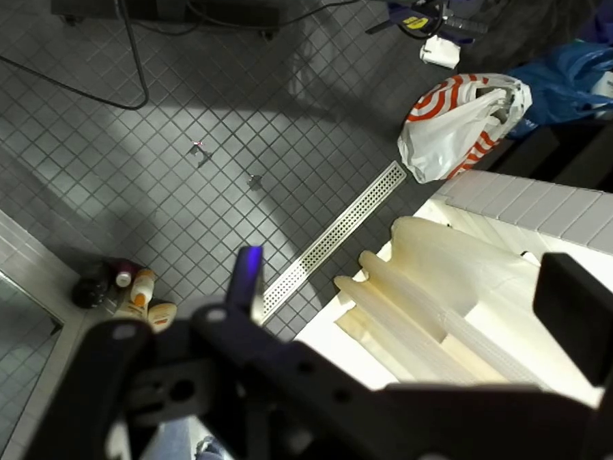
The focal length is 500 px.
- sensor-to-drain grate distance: 1.6 m
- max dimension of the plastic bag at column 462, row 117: 0.4 m
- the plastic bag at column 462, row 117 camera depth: 1.4 m
